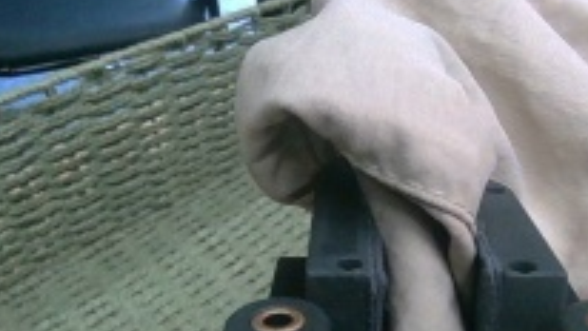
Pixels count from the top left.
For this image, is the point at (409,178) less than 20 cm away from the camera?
Yes.
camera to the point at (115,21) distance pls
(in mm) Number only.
1062
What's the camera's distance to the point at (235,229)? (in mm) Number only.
408
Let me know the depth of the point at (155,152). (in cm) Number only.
39.6
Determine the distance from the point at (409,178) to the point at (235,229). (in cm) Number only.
32.7
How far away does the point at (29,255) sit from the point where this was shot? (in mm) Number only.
368
